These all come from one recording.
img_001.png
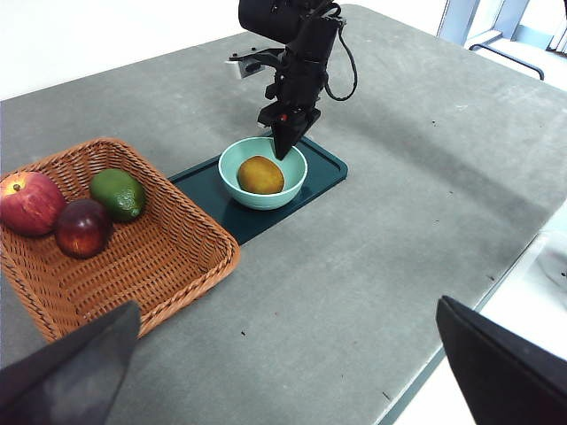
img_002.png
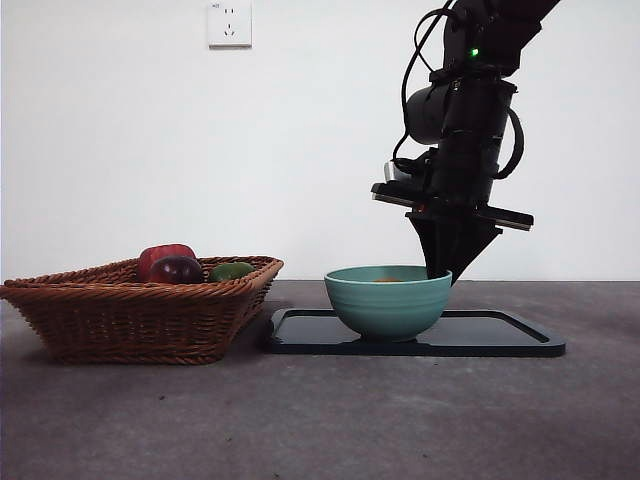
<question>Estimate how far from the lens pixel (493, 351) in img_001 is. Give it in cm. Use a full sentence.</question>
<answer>Pixel (493, 351) in img_001 appears at a camera distance of 9.2 cm.</answer>
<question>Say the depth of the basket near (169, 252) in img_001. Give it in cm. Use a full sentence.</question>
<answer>The z-distance from the camera to the basket near (169, 252) in img_001 is 49.5 cm.</answer>
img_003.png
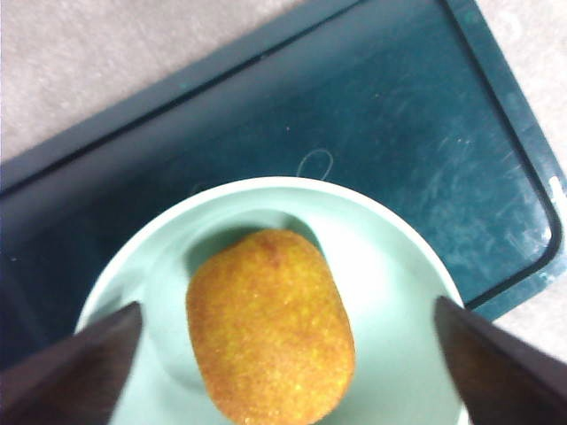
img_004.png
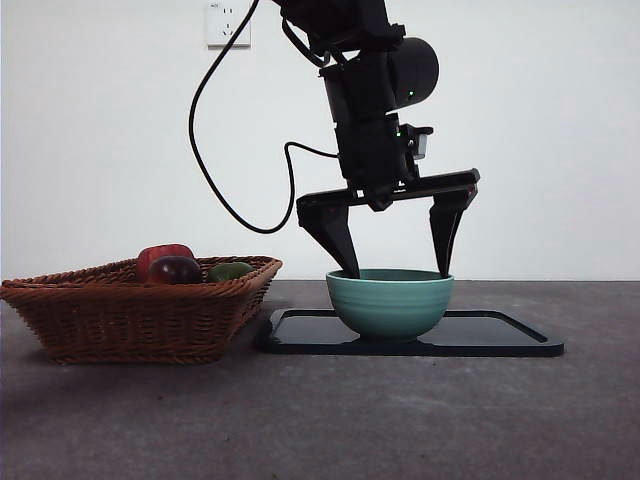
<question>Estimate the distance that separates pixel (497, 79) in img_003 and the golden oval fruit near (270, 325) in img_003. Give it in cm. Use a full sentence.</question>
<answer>Pixel (497, 79) in img_003 and the golden oval fruit near (270, 325) in img_003 are 15.1 cm apart.</answer>
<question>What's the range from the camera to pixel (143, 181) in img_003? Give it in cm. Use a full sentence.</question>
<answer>Looking through the camera, pixel (143, 181) in img_003 is about 17.7 cm away.</answer>
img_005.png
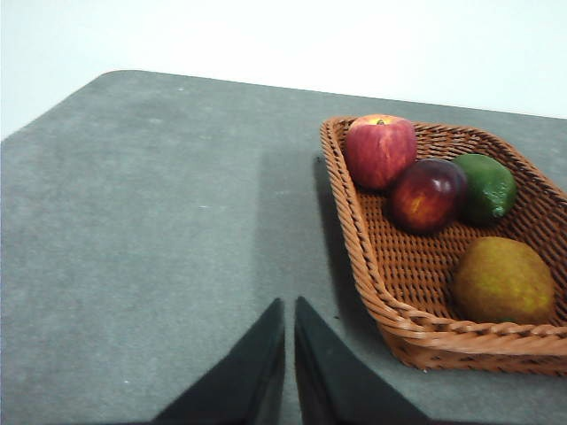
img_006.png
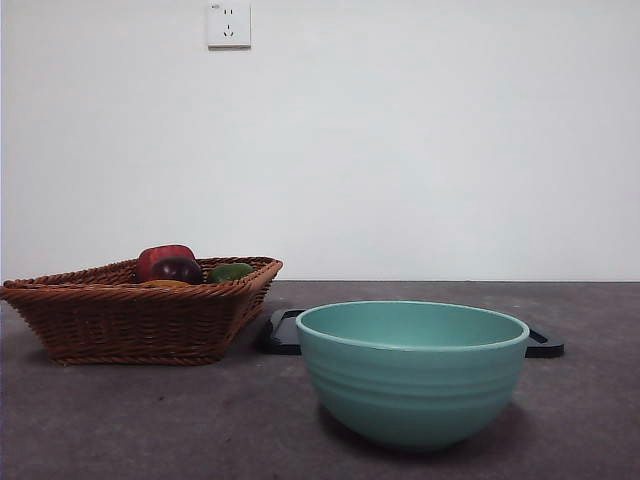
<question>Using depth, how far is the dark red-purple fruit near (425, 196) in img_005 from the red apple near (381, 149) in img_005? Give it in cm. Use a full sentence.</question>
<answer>Measured point to point, the dark red-purple fruit near (425, 196) in img_005 and the red apple near (381, 149) in img_005 are 6.6 cm apart.</answer>
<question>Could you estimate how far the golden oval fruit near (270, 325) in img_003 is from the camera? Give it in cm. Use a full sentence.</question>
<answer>The distance between the lens and the golden oval fruit near (270, 325) in img_003 is 13.2 cm.</answer>
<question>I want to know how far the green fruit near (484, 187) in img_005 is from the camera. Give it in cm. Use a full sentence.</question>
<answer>The range from the camera to the green fruit near (484, 187) in img_005 is 34.3 cm.</answer>
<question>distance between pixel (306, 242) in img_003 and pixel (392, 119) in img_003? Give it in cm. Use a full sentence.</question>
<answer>The direct distance between pixel (306, 242) in img_003 and pixel (392, 119) in img_003 works out to 7.5 cm.</answer>
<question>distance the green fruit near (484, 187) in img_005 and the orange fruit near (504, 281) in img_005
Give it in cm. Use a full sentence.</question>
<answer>The Euclidean distance from the green fruit near (484, 187) in img_005 to the orange fruit near (504, 281) in img_005 measures 12.3 cm.</answer>
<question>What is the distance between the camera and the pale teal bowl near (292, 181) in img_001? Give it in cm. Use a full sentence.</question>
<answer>The range from the camera to the pale teal bowl near (292, 181) in img_001 is 57.6 cm.</answer>
